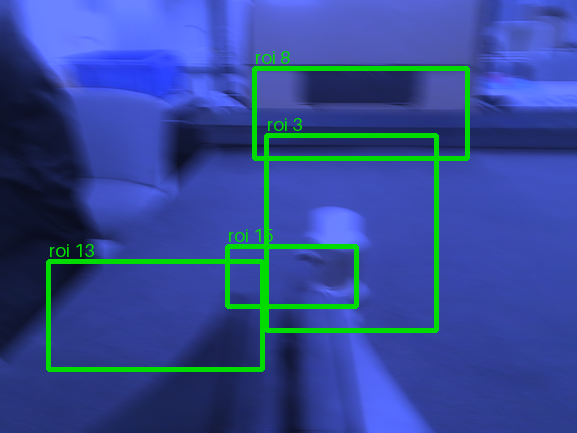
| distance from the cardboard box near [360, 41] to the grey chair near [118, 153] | 68.3 cm |
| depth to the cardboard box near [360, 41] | 87.2 cm |
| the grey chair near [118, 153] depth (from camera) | 117.6 cm |
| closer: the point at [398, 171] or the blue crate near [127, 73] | the point at [398, 171] |
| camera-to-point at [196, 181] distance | 71.2 cm |
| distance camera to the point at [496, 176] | 70.2 cm |
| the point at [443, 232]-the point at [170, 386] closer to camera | the point at [170, 386] |
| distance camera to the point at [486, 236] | 50.2 cm |
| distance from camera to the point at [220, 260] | 46.3 cm |
